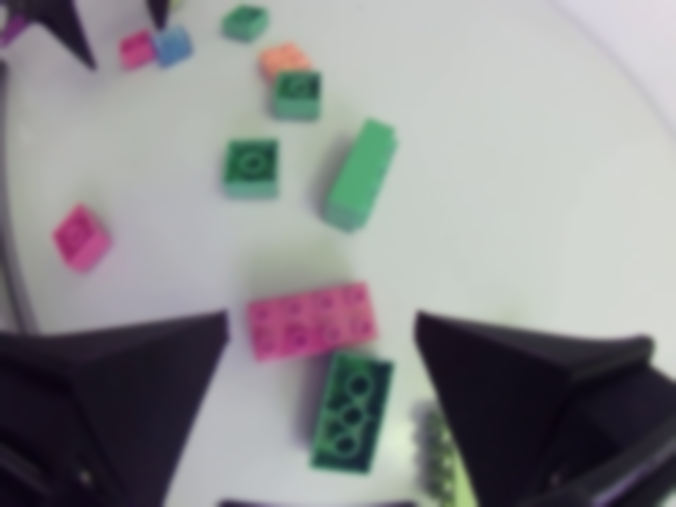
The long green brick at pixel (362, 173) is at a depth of 7 inches.
